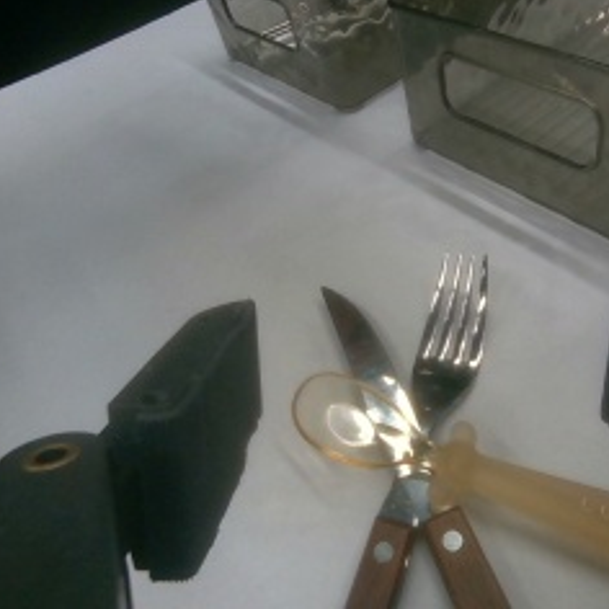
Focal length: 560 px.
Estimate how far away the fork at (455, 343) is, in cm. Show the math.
Real span ≈ 2.3 cm
Opposite edges: (424, 335), (482, 351)
Apparent span = √((482 − 424)² + (351 − 335)²) = 60 px
Depth = focal length × real span / apparent span = 560 × 2.3 / 60 = 21.5 cm
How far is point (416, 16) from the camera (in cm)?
24.3
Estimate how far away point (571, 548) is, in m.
0.164
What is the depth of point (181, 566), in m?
0.071
